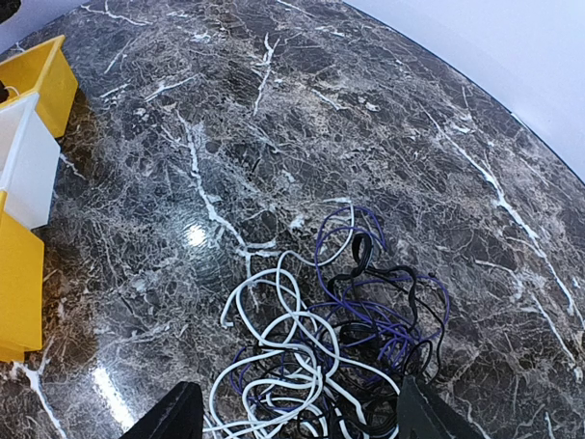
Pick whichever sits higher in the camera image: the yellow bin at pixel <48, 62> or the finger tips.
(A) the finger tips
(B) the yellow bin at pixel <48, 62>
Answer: B
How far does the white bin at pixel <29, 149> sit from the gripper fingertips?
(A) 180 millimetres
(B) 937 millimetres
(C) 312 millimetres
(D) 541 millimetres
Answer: C
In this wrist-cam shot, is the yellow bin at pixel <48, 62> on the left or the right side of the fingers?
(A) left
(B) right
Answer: A
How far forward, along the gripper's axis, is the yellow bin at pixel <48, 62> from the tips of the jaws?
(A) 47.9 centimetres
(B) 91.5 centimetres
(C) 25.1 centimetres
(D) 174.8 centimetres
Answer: C
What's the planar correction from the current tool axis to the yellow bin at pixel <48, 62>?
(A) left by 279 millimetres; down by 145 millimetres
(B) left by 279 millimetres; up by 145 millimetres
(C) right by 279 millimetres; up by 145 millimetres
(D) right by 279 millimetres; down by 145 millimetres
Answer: B
